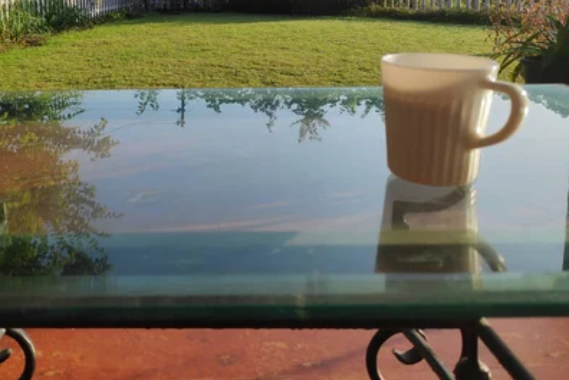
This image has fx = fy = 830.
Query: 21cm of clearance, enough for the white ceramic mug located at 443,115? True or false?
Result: true
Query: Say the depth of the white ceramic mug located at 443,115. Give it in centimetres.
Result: 57.7cm
